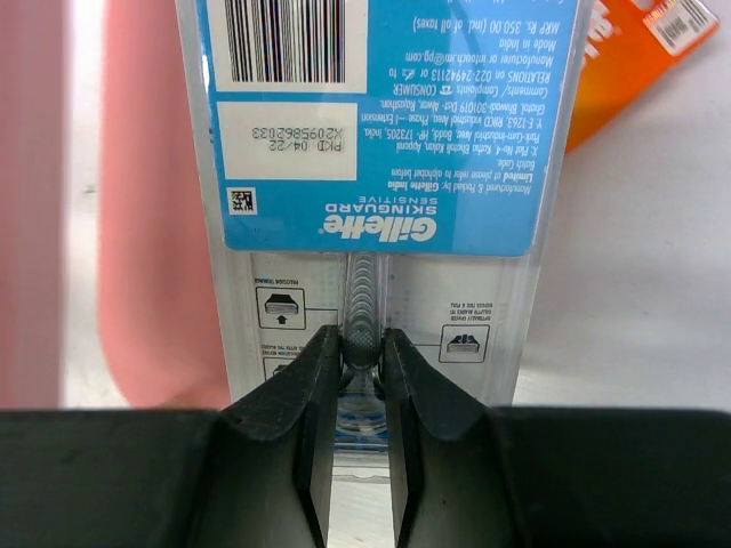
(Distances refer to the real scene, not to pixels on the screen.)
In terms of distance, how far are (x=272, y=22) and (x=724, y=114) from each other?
23.9cm

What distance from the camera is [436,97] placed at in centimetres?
9.8

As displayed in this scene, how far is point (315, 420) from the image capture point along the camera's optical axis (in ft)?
0.249

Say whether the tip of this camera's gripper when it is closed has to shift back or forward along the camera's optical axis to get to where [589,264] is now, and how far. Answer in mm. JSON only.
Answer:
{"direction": "forward", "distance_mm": 99}

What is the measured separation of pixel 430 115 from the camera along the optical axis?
0.327ft

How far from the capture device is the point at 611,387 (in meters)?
0.247

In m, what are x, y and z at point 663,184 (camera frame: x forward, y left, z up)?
(0.233, -0.157, 0.046)

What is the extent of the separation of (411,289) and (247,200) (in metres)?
0.056

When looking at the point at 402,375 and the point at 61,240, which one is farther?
the point at 61,240

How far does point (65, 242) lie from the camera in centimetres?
41.0

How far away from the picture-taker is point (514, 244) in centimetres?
11.5

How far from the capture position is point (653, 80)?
0.715 feet

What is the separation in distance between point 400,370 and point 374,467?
6.6 cm

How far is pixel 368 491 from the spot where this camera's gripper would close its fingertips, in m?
0.205

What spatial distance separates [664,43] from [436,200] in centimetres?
19.1

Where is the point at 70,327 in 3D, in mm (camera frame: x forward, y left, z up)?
(413, 272, -51)

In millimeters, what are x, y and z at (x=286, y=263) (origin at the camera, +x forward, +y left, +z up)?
(129, 22, 3)

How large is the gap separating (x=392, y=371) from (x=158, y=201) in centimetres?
28.6

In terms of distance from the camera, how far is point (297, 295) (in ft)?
0.450

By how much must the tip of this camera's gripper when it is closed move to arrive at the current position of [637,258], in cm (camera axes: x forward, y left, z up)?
(9.0, -15.0, 2.6)

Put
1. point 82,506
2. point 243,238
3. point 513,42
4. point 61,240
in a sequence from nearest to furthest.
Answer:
point 82,506
point 513,42
point 243,238
point 61,240

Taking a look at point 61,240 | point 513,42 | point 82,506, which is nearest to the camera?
point 82,506

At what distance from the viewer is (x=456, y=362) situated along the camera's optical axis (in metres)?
0.149

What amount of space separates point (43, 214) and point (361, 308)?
0.422 meters

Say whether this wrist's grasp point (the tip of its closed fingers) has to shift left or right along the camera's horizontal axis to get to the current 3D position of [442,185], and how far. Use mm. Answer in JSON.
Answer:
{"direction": "right", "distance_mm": 22}

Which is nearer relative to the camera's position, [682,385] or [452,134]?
[452,134]
